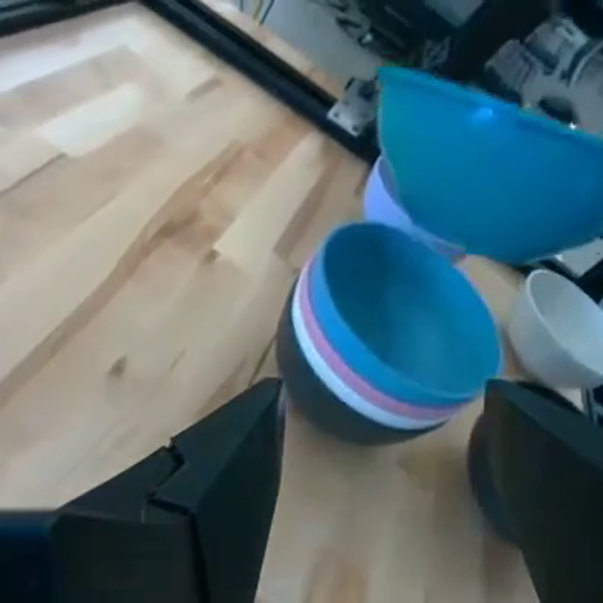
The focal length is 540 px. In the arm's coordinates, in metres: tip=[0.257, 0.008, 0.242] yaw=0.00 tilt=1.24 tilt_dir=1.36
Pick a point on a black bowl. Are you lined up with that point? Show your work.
Black bowl: at (325, 411)
Going straight down, the gripper lands: below the image
Error right in the image ≈ 0.093 m
Error up in the image ≈ 0.154 m
Image right, in the arm's axes = (cos(yaw), sin(yaw)) = (cos(0.00), sin(0.00)) = (1.000, 0.000)
Image up, in the arm's axes = (-sin(yaw), cos(yaw)) = (0.000, 1.000)
Move = error right · image right + error up · image up = 0.093 · (1.000, 0.000) + 0.154 · (0.000, 1.000) = (0.093, 0.154) m
Target = tip + move = (0.257, 0.008) + (0.093, 0.154) = (0.350, 0.162) m
Distance to move = √(0.093² + 0.154²) = 0.180 m
Lined up (within 0.02 m)? 0.180 ≥ 0.02, so no
